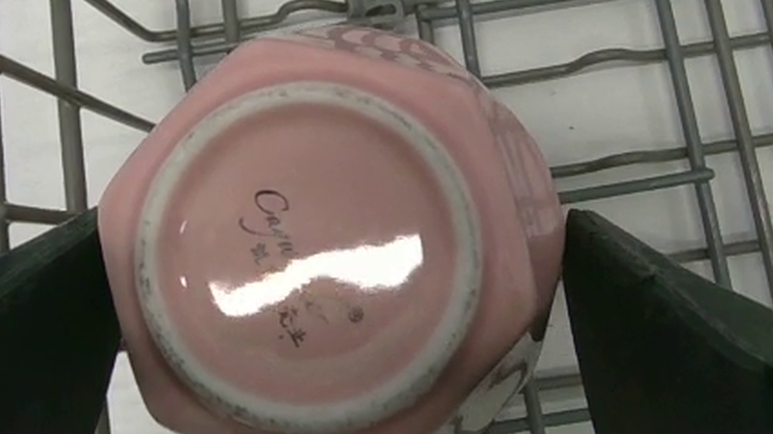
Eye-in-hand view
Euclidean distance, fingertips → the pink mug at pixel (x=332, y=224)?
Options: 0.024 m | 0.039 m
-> 0.039 m
